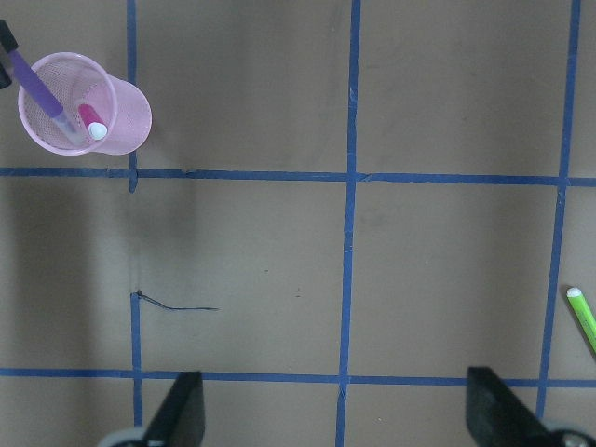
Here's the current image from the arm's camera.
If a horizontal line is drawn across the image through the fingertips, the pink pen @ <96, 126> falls above it.
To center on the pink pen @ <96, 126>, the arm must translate left.
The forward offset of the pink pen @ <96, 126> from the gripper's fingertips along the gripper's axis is 22.5 cm.
